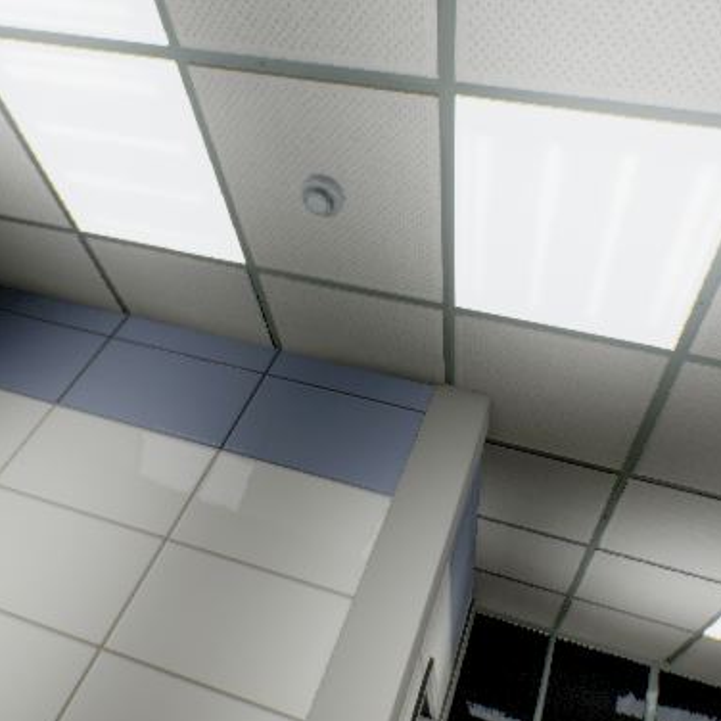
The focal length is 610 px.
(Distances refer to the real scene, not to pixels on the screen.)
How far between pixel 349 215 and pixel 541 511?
235cm

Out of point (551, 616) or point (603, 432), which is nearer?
point (603, 432)

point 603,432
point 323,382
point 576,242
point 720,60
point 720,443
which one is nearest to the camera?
point 720,60

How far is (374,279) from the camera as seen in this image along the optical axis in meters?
2.81

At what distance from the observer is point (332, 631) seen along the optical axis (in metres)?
2.50

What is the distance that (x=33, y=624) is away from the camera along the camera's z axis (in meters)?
2.71

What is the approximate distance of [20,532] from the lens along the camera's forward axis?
3.01 meters

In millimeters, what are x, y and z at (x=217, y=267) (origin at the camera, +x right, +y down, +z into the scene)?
(-690, -451, 3189)

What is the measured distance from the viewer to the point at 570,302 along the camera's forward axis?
246 centimetres

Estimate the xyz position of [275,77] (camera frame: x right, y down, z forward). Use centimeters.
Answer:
(-28, -97, 224)

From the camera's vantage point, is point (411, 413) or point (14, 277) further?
point (14, 277)

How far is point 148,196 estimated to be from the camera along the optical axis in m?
2.98

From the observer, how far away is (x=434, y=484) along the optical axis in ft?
9.34

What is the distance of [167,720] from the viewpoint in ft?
7.80

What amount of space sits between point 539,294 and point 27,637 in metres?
2.57

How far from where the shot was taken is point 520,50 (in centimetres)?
183

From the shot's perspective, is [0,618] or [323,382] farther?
[323,382]

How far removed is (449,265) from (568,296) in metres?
0.51

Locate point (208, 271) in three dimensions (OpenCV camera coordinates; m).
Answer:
(-0.75, -0.44, 3.24)

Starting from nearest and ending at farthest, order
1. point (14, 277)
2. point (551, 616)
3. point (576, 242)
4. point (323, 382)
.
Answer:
point (576, 242)
point (323, 382)
point (14, 277)
point (551, 616)

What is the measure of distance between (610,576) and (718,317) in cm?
265

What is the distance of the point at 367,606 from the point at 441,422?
98 centimetres

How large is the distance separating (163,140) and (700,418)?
263 cm
